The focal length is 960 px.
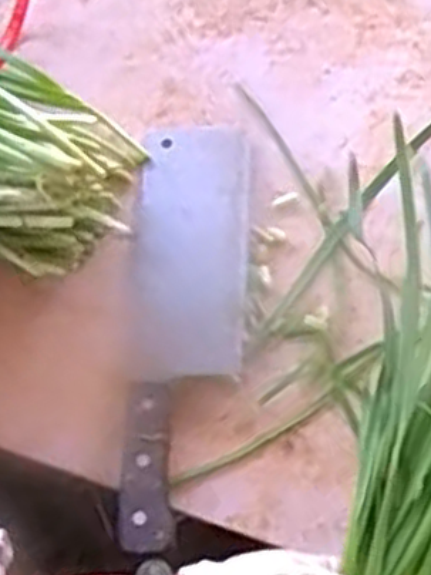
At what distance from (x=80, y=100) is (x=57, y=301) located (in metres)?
0.130

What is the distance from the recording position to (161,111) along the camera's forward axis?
62.3cm

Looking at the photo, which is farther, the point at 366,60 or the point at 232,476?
the point at 366,60

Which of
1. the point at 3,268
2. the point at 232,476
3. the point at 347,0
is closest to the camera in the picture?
the point at 232,476

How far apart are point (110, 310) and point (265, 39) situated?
8.44 inches

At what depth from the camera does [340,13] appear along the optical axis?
25.54 inches

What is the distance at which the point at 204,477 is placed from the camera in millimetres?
532

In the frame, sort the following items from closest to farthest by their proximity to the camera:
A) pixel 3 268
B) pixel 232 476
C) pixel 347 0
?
pixel 232 476 < pixel 3 268 < pixel 347 0

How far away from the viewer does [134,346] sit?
56.2 cm

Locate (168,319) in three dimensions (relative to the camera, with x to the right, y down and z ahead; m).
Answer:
(-0.027, 0.019, 0.566)

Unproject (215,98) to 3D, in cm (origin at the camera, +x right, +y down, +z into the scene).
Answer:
(0.0, -12.3, 62.9)

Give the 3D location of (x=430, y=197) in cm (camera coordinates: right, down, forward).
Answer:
(13.2, -5.5, 58.6)

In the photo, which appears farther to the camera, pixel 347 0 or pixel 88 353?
pixel 347 0

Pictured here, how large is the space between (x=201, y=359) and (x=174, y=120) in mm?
166

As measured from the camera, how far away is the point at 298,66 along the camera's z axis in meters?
0.634

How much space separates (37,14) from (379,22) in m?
0.229

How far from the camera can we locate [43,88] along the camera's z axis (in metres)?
0.626

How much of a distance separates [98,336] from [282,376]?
0.366 feet

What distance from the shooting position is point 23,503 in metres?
0.937

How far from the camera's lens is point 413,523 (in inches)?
16.38

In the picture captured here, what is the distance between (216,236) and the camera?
0.583 meters
